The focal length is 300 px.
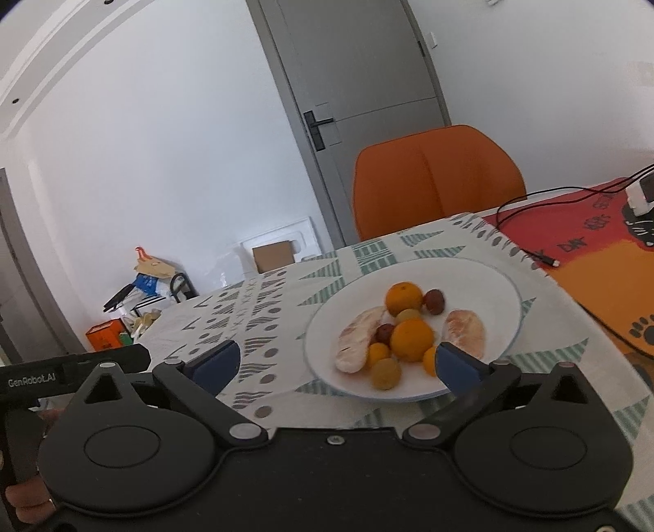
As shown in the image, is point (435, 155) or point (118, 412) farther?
point (435, 155)

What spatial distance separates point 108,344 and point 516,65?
10.112 feet

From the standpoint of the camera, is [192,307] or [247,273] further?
[247,273]

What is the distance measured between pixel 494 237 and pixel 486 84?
1.03m

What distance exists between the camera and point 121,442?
43mm

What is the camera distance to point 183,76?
1.40 metres

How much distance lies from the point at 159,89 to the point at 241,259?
4.040 feet

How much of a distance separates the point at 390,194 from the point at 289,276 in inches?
14.74

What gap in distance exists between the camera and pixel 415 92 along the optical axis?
58.42 inches

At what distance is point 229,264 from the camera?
5.577ft

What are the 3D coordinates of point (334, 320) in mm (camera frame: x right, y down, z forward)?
(-1, 53, 326)

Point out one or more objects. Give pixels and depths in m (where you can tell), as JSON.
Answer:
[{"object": "black cable", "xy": [546, 260]}, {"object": "white plate", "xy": [482, 282], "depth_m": 0.288}]

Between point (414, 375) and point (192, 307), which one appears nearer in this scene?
point (414, 375)

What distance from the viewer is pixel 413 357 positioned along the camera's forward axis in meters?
0.25

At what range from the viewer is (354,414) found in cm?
23.4

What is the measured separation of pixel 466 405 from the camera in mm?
65

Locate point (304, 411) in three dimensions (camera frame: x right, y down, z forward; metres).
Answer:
(-0.028, 0.125, 0.253)

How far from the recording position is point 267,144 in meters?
1.60
